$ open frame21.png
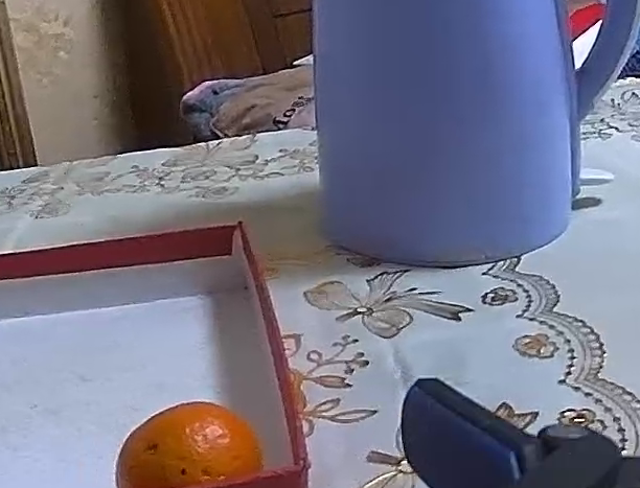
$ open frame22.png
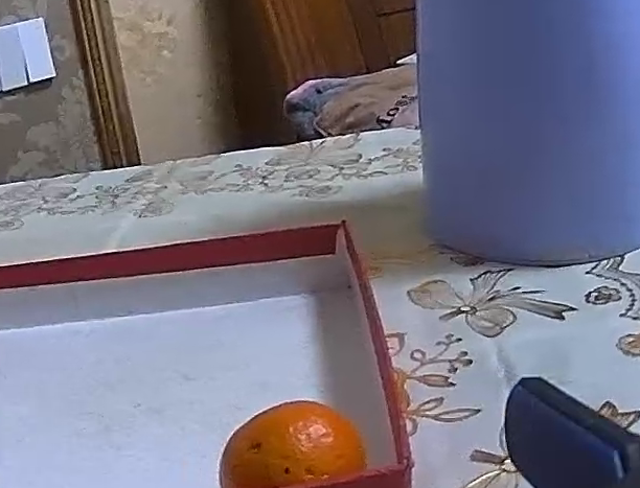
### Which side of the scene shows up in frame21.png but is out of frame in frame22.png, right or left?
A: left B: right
B

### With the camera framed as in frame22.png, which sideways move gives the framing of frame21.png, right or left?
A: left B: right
B

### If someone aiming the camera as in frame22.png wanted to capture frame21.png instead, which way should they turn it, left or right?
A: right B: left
A

